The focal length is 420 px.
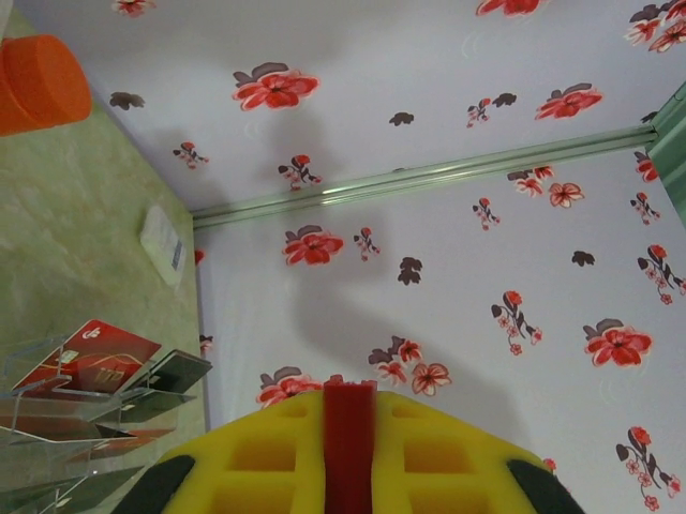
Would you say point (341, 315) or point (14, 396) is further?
point (341, 315)

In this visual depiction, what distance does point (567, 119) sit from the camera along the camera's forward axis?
31.39 inches

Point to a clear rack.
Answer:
(64, 412)

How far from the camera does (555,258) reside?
796 mm

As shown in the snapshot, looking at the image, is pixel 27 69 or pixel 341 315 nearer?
pixel 27 69

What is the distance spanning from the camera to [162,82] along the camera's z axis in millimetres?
542

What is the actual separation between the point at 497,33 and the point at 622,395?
61.6 centimetres

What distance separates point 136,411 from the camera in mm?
337

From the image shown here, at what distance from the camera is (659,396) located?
701 millimetres

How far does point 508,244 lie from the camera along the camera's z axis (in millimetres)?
811

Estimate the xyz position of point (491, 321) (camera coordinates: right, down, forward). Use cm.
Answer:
(26.9, 11.8, 76.2)

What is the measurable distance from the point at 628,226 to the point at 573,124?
225 millimetres

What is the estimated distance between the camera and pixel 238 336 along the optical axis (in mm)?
776

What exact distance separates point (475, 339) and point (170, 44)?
649mm

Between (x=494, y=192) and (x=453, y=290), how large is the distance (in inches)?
8.99

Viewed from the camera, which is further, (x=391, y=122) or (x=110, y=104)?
(x=391, y=122)

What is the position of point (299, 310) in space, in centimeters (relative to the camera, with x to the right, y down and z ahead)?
(-8.1, 10.0, 78.8)

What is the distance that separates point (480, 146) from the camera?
82.7 cm
